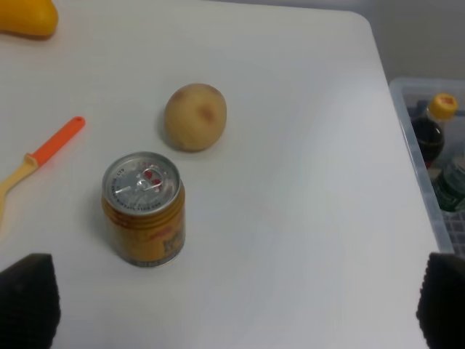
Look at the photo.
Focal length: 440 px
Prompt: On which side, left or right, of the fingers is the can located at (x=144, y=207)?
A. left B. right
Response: A.

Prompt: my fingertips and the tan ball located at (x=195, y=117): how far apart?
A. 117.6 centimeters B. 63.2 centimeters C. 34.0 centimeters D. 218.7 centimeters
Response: C.

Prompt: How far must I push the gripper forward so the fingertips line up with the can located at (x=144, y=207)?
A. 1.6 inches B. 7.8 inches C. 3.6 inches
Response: B.

